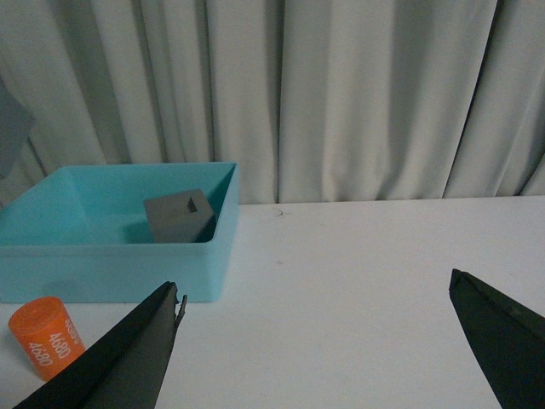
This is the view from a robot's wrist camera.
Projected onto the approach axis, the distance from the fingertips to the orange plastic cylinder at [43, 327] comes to 14.5 cm.
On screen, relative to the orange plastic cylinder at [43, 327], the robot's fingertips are higher.
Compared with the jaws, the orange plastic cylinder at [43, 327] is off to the left.
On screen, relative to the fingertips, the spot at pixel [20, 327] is lower.
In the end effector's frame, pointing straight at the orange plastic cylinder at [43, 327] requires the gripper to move down.
